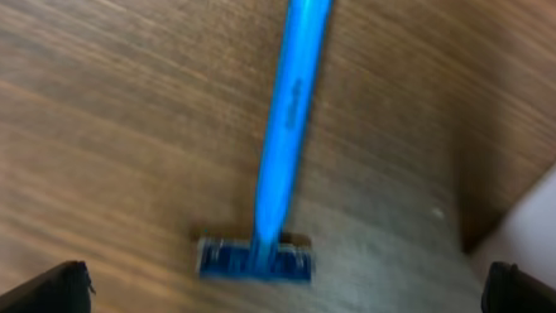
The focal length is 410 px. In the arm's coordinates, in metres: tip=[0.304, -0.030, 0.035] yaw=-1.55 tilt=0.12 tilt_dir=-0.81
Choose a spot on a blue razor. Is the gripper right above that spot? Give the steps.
Blue razor: at (287, 125)
Where the gripper would land: (275, 204)
Offset right in the picture ≈ 0.004 m
Offset up in the picture ≈ 0.026 m
Picture right, in the arm's axes = (cos(yaw), sin(yaw)) = (cos(-1.55), sin(-1.55)) = (0.021, -1.000)
Picture up, in the arm's axes = (-sin(yaw), cos(yaw)) = (1.000, 0.021)
Move = offset right × picture right + offset up × picture up = 0.004 × (0.021, -1.000) + 0.026 × (1.000, 0.021) = (0.026, -0.003) m
Goal = tip + move = (0.304, -0.030) + (0.026, -0.003) = (0.330, -0.033) m
Length of the move = √(0.026² + (-0.003)²) = 0.026 m
Lined up (within 0.02 m)? 0.026 ≥ 0.02, so no
